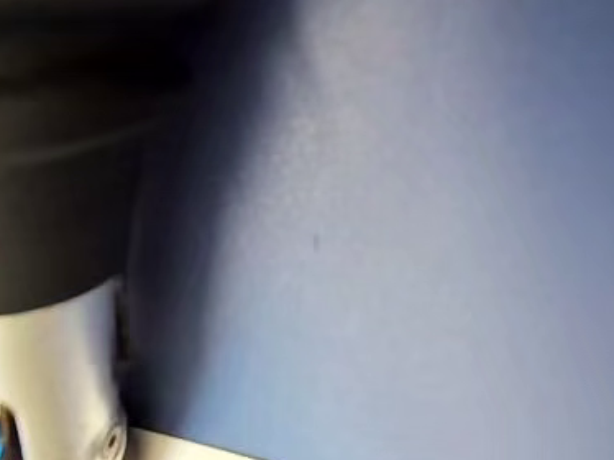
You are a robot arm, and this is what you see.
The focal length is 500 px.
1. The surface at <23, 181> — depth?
about 70 mm
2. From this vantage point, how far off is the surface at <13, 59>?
about 61 mm
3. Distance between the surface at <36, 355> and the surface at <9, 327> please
about 9 mm
